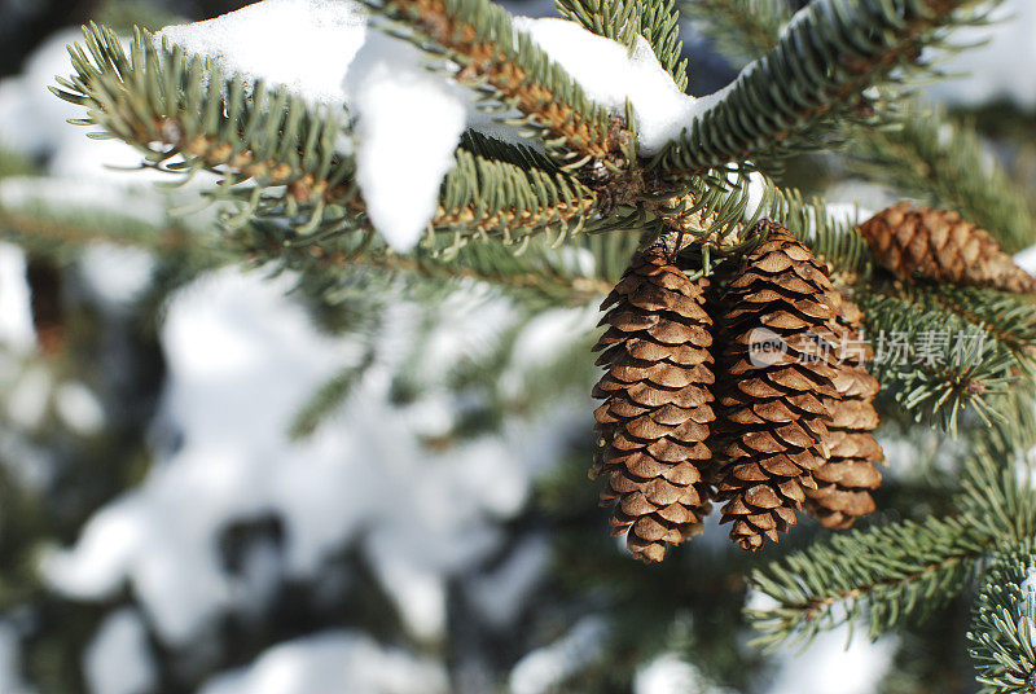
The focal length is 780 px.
Operator: To pick up the pine cone @ column 773, row 387, how wide is it across (metres)?
Robot: 0.020
Operator: Looking at the picture, what's the actual width of the evergreen branch @ column 293, row 150 (metres)?
Robot: 0.017
Operator: Give me a length estimate for the evergreen branch @ column 293, row 150. (Unit: metres)
Robot: 0.080
Operator: How long is the pine cone @ column 773, row 387, measured along its longest visible side (metres)?
Robot: 0.056
Operator: The evergreen branch @ column 293, row 150 from the pine cone @ column 773, row 387, distance (metres)?
Robot: 0.089
